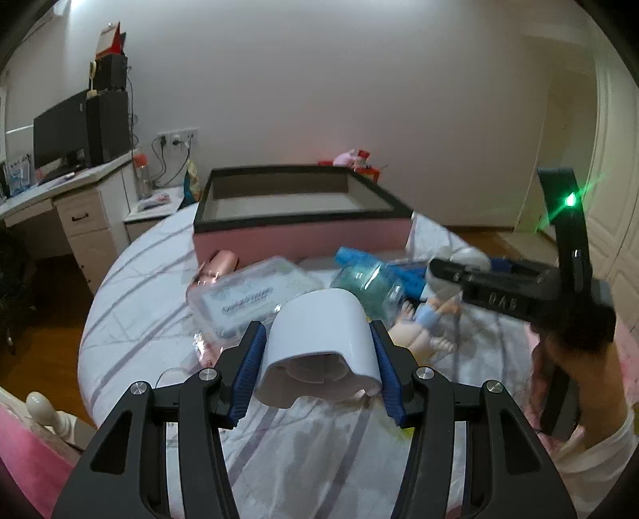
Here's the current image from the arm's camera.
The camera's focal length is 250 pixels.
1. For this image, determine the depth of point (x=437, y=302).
20.2 centimeters
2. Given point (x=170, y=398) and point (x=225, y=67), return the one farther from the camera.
Point (x=225, y=67)
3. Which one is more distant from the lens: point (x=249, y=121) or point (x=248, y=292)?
Point (x=249, y=121)
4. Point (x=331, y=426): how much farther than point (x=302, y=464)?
2.4 centimeters
